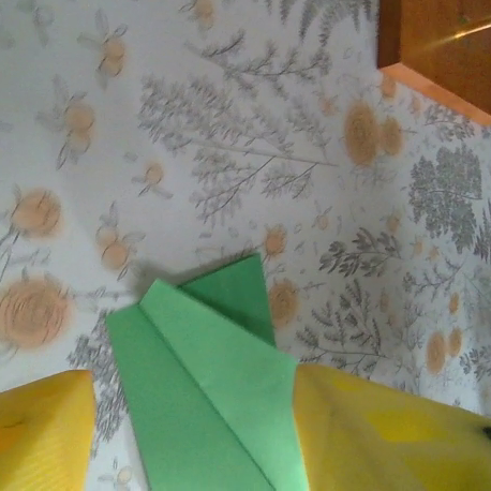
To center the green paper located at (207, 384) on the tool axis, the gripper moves 1 centimeter to the right and 9 centimeters down.
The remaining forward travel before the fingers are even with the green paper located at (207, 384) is 9 centimeters.
